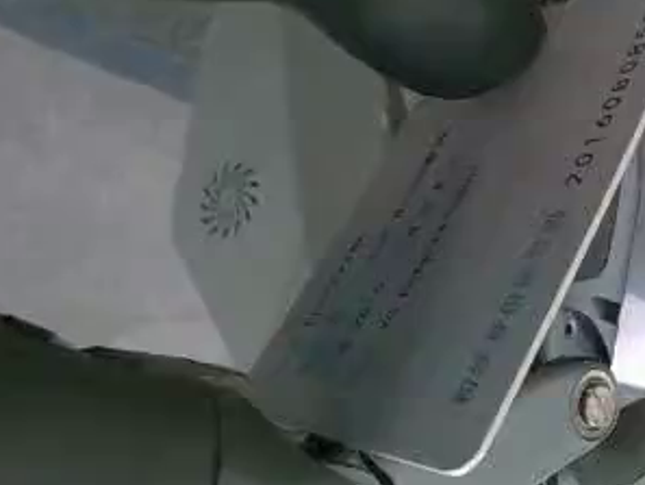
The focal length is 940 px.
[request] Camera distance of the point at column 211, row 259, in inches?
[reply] 44
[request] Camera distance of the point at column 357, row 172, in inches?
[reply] 45
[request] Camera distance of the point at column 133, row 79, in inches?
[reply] 69
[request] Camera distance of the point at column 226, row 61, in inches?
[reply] 46
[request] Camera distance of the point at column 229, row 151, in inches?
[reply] 44
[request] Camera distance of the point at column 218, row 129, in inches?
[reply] 45
